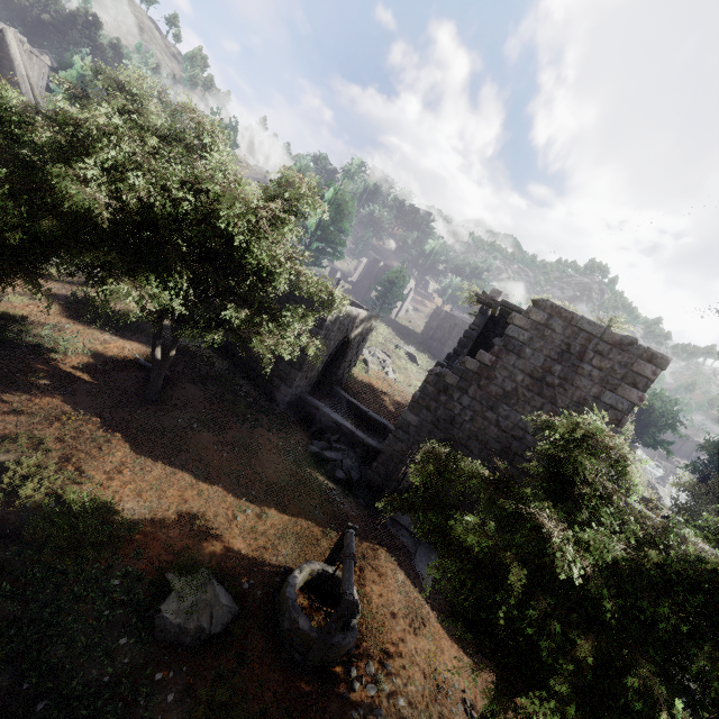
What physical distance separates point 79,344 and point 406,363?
91.6 feet

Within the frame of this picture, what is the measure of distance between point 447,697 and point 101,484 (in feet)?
32.0

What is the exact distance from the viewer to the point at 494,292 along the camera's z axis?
16406mm

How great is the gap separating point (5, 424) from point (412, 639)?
38.1ft

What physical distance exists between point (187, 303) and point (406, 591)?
33.6ft

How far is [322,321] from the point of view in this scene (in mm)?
15062

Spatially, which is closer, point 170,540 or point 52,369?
point 170,540

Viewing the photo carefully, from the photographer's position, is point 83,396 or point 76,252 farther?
point 83,396

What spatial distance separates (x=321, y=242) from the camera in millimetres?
30922

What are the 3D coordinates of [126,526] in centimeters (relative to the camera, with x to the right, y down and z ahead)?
(-498, 356, 768)

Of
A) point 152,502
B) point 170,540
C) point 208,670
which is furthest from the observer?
point 152,502

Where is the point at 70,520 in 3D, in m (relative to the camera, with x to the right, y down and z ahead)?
(-5.66, 3.15, 7.04)

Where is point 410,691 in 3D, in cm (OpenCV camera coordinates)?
(112, 729, 789)

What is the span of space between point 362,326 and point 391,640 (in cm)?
1321

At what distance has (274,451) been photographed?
505 inches

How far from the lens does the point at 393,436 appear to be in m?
14.0

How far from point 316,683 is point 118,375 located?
1066cm

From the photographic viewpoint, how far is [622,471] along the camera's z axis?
5277 millimetres

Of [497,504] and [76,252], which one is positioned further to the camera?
[76,252]

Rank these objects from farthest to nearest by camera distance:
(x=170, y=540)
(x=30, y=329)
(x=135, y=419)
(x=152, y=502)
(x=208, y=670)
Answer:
1. (x=30, y=329)
2. (x=135, y=419)
3. (x=152, y=502)
4. (x=170, y=540)
5. (x=208, y=670)

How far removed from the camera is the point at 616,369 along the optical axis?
11.2m

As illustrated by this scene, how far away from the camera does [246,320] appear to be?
9984 millimetres

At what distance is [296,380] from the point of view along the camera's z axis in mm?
15594
